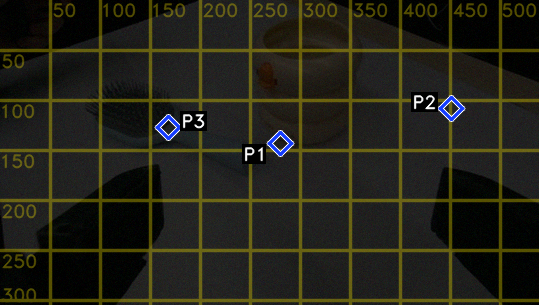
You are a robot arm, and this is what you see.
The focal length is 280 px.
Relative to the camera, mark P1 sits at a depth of 30.2 centimetres.
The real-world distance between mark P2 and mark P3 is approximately 32.0 centimetres.
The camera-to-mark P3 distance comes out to 30.5 centimetres.
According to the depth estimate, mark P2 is 31.2 centimetres from the camera.
